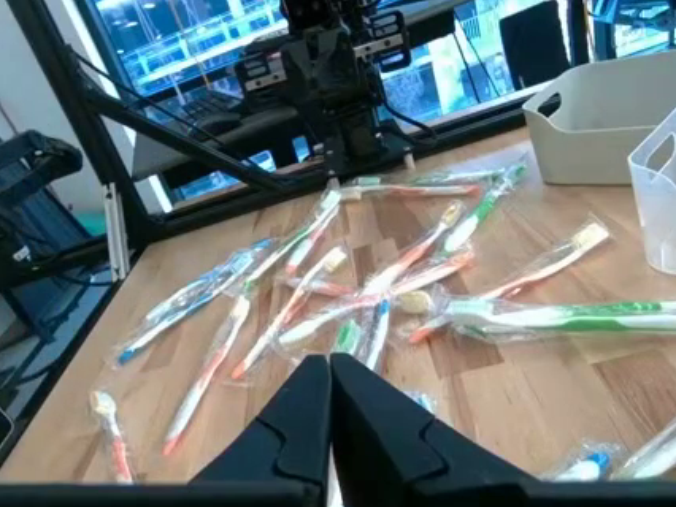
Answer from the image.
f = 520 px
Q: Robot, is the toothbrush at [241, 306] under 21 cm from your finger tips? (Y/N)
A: N
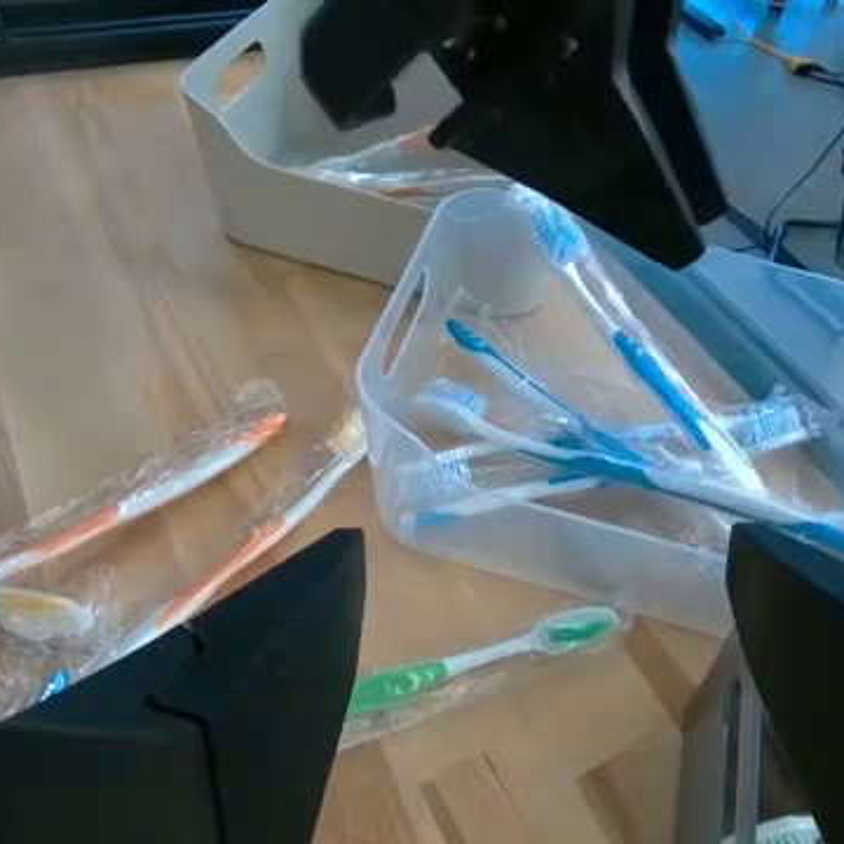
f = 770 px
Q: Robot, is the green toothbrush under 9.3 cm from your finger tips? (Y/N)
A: N
